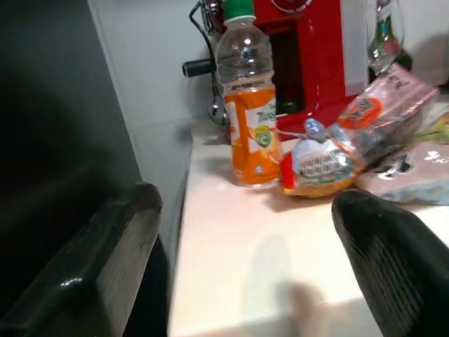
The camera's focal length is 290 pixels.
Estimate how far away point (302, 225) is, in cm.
20.2
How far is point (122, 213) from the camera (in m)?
0.07
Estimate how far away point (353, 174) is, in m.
0.22
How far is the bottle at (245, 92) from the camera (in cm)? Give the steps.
Physical span ≈ 5.3 cm
Edges: (222, 95), (275, 90)
Span in the image = √((275 − 222)² + (95 − 90)²) = 53 px
Distance from the camera = focal length × physical span ÷ span in the image = 290 × 5.3 ÷ 53 = 29.0 cm
